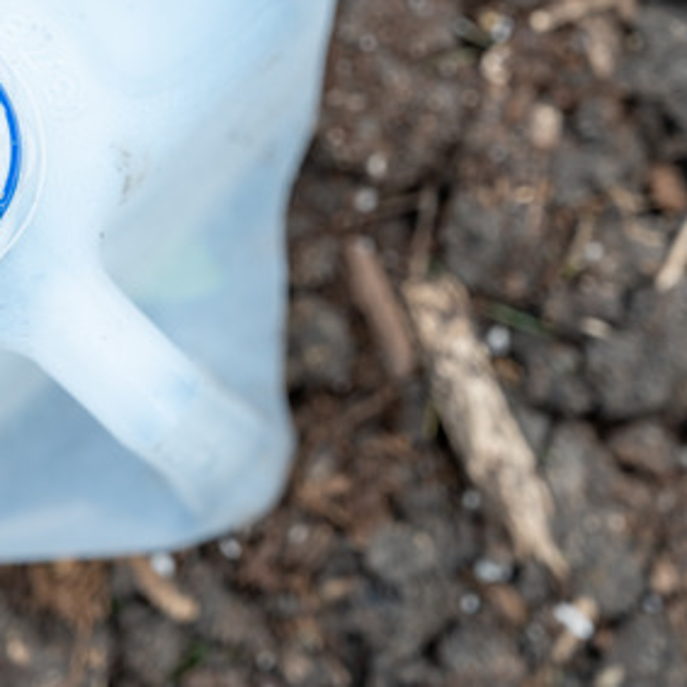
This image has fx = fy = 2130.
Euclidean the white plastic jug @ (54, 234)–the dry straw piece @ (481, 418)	6 in.
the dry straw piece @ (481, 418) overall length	3 in.
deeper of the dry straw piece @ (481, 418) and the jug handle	The dry straw piece.
